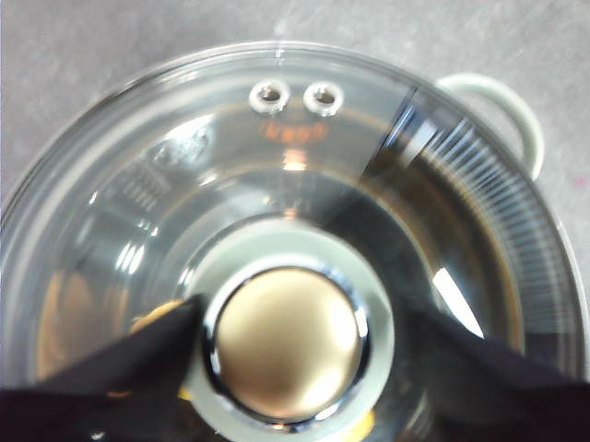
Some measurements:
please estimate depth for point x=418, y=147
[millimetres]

It's about 200mm away.

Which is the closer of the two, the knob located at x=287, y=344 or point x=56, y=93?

Going with the knob located at x=287, y=344.

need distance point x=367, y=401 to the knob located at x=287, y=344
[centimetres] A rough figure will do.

It comes to 3cm.

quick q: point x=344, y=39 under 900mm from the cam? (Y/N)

Y

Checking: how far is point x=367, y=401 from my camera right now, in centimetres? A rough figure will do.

Depth: 12cm.

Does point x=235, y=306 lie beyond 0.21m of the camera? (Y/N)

N

